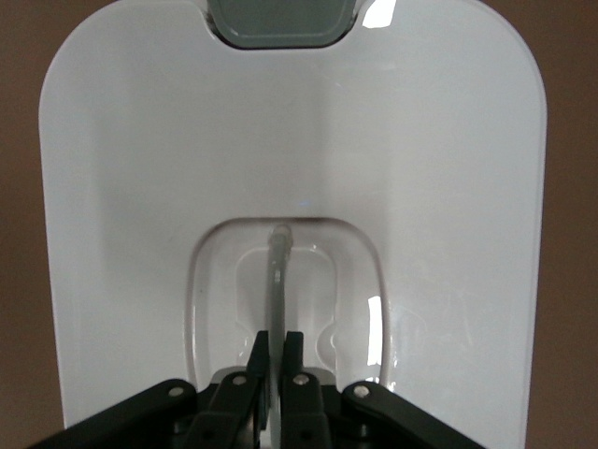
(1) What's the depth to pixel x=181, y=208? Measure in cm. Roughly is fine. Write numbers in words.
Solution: Seventeen centimetres.
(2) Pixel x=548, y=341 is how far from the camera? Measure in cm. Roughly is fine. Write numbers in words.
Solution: Seventeen centimetres.
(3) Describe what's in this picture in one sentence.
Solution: A black two-fingered gripper is at a thin grey stick-like part over a clear recessed area on a glossy white panel, with a grey-green piece at the panel's top edge and a brown surface behind.
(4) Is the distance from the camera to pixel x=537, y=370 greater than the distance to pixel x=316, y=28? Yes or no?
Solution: Yes.
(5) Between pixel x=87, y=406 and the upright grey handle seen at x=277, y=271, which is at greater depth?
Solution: Pixel x=87, y=406.
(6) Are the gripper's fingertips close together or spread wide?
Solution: close together
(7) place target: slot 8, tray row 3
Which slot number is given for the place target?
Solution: slot 8
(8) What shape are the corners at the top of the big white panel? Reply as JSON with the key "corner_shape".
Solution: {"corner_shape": "rounded"}
